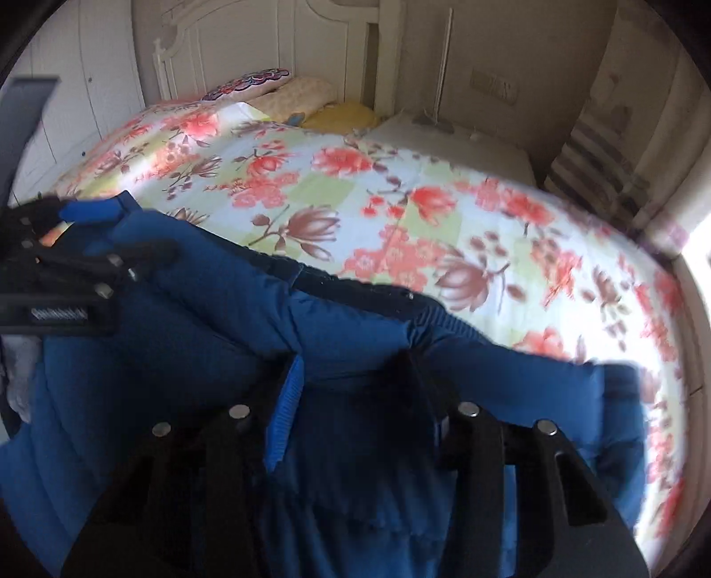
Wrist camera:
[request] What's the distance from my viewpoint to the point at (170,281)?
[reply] Around 0.124 m.
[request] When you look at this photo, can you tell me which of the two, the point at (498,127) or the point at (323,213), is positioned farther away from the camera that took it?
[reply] The point at (498,127).
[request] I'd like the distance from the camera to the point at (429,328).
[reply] Around 0.133 m.
